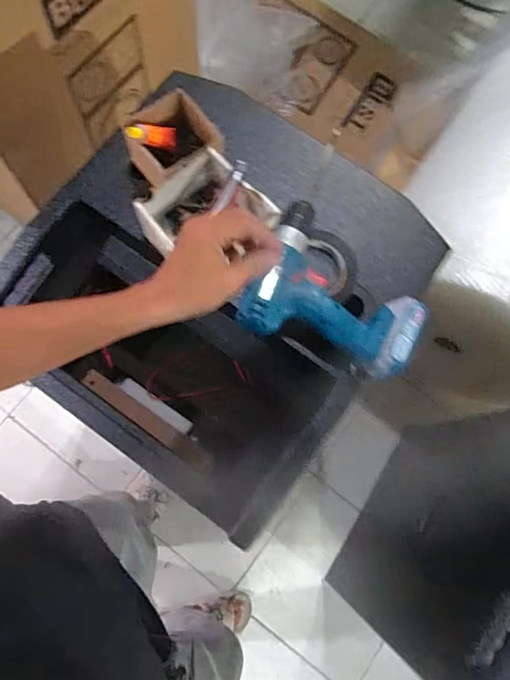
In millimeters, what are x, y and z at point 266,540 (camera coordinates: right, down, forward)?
(31, 567, 1304)

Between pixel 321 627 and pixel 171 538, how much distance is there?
463 mm

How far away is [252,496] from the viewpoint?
63.7 centimetres

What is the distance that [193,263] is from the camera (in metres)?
0.436

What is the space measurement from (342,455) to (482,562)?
1.447ft

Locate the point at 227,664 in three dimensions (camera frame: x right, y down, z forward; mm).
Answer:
(-44, 522, 737)

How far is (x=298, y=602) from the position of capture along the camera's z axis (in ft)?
4.076

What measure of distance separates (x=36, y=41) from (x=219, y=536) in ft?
3.946

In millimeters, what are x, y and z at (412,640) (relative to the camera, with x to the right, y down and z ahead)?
(377, 720, 1112)

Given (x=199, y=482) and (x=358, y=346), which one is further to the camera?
(x=199, y=482)

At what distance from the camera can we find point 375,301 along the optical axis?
64.9cm

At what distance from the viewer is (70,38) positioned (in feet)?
2.825

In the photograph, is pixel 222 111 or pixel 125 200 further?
pixel 222 111

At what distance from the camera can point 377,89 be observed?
1.646 m

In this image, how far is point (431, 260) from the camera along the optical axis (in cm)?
66.3

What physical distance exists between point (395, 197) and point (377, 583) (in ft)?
3.265

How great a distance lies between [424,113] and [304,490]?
1.230 meters

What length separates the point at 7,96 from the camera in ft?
3.145

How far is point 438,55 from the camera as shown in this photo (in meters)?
1.695

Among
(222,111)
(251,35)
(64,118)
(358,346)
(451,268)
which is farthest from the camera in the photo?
(251,35)

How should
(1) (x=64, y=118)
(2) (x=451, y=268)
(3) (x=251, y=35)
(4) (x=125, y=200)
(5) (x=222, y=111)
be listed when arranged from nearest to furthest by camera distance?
1. (4) (x=125, y=200)
2. (5) (x=222, y=111)
3. (2) (x=451, y=268)
4. (1) (x=64, y=118)
5. (3) (x=251, y=35)

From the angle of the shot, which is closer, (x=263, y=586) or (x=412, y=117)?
(x=263, y=586)

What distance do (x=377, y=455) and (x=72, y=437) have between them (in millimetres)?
883
